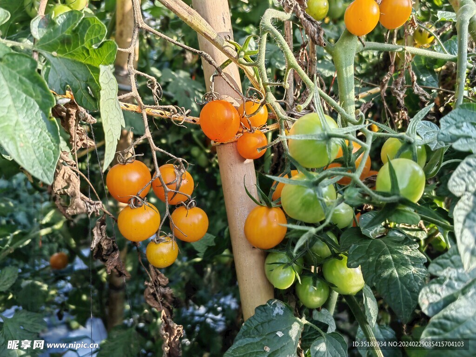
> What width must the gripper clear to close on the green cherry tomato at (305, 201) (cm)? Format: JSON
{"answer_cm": 3.0}
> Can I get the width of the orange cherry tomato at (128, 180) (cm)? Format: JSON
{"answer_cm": 3.0}
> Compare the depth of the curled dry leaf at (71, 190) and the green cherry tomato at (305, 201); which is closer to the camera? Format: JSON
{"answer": "green cherry tomato"}
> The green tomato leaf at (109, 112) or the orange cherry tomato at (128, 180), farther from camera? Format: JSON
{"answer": "orange cherry tomato"}
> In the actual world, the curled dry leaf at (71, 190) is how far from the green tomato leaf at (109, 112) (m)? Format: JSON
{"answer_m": 0.079}
